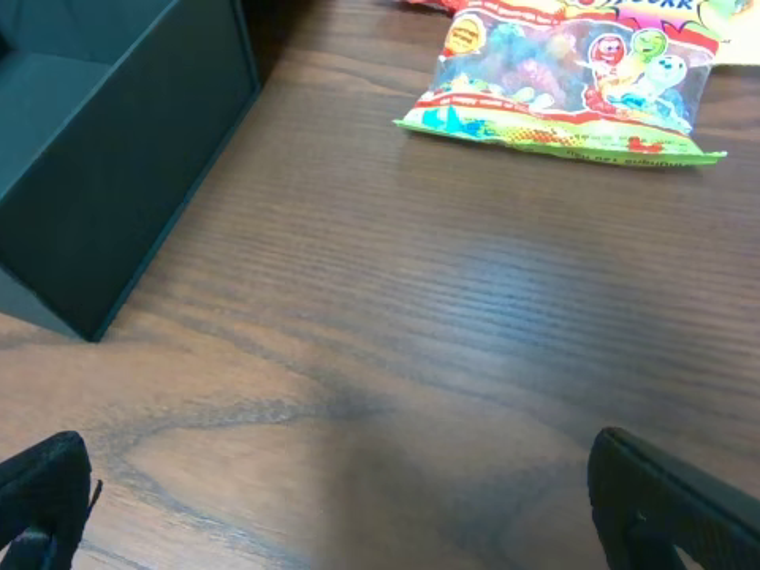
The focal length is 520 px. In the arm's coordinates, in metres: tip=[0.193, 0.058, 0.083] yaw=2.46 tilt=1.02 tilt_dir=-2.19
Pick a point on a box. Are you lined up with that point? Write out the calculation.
Box: at (35, 116)
Where the gripper would land if lowered vertically: (361, 542)
Gap right in the picture ≈ -0.188 m
Gap up in the picture ≈ 0.229 m
Picture right, in the arm's axes = (cos(yaw), sin(yaw)) = (cos(2.46), sin(2.46)) = (-0.777, 0.630)
Picture up, in the arm's axes = (-sin(yaw), cos(yaw)) = (-0.630, -0.777)
Move = gap right × picture right + gap up × picture up = -0.188 × (-0.777, 0.630) + 0.229 × (-0.630, -0.777) = (0.002, -0.296) m
Goal = tip + move = (0.193, 0.058) + (0.002, -0.296) = (0.195, -0.238) m
Length of the move = √(0.002² + (-0.296)²) = 0.296 m
Lined up (within 0.02 m)? 0.296 ≥ 0.02, so no
